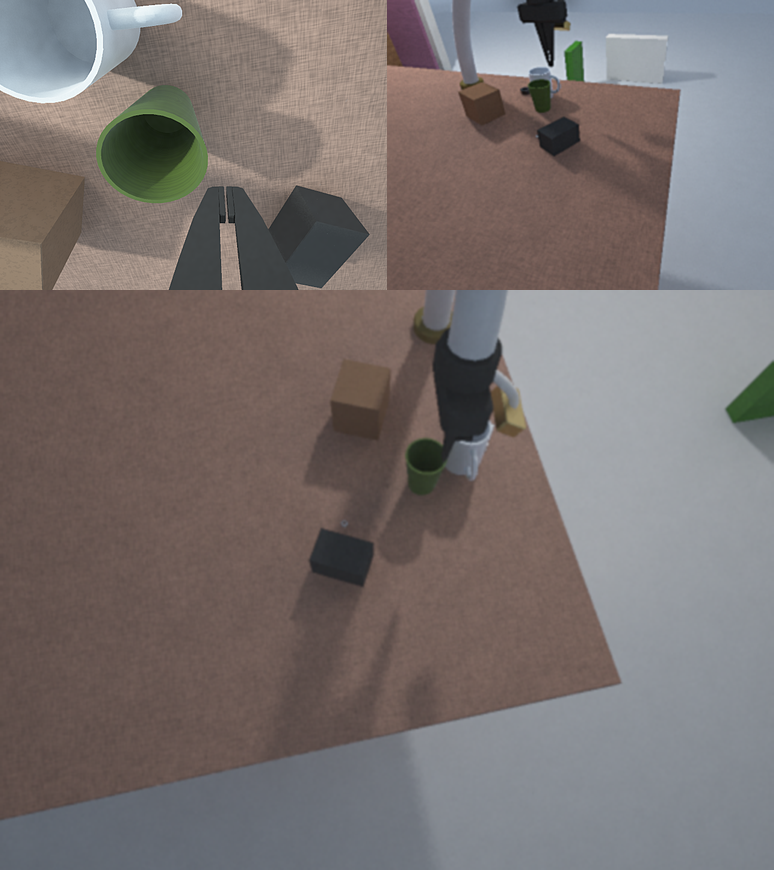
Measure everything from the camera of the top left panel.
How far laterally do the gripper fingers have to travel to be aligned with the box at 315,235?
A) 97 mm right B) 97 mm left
A
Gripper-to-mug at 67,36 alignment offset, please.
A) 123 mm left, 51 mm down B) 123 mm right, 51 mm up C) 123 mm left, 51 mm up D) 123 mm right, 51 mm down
C
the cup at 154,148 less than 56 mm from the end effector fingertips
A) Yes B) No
B
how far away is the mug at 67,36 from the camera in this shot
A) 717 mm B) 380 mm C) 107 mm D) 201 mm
D
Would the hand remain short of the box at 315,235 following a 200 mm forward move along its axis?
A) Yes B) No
B
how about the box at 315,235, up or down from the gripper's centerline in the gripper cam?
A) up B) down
B
